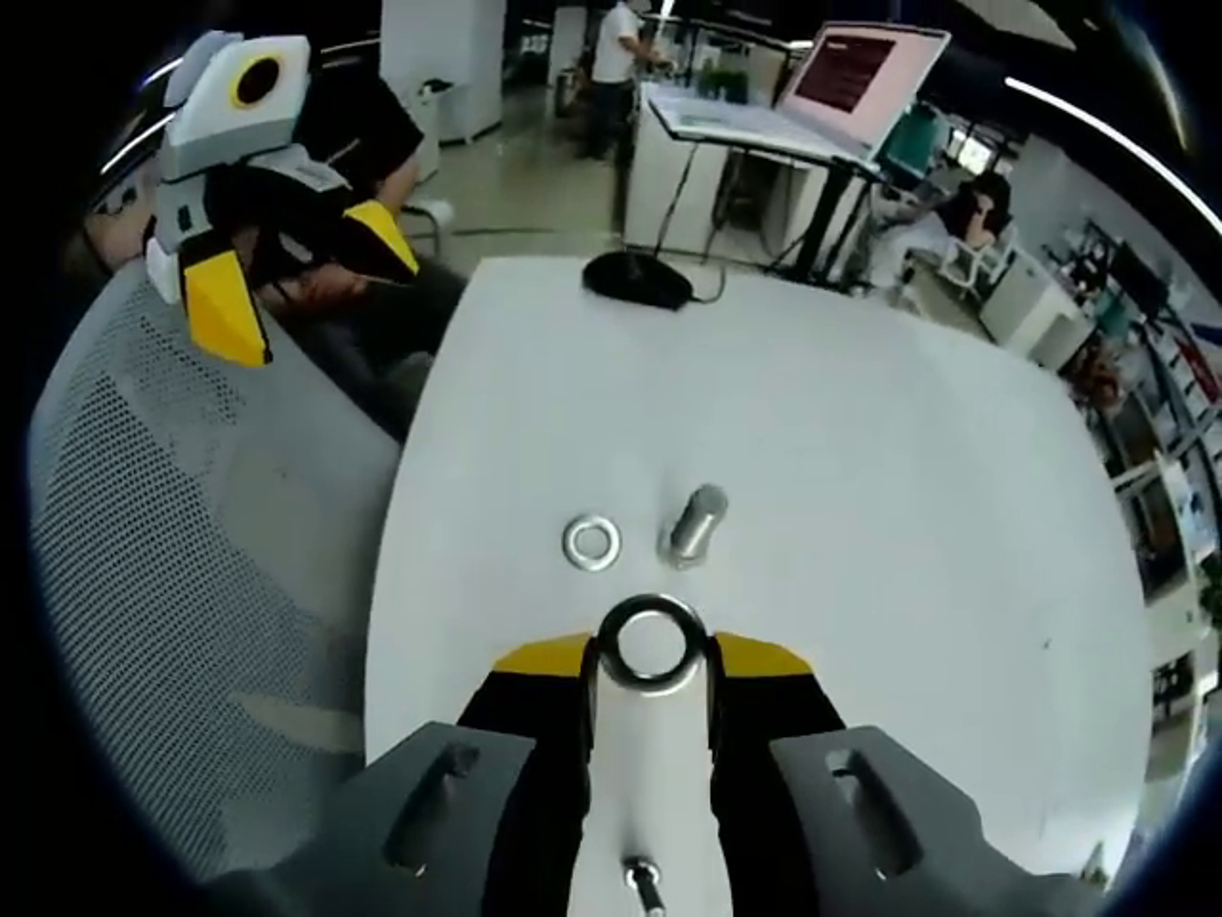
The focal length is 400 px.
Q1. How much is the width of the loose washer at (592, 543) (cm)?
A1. 3.7 cm

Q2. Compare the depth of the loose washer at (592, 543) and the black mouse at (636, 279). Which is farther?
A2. the black mouse

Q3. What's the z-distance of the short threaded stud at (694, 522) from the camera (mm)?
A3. 204 mm

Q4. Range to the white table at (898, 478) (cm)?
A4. 30.8 cm

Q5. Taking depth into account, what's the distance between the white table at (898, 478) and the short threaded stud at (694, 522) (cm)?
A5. 22.9 cm

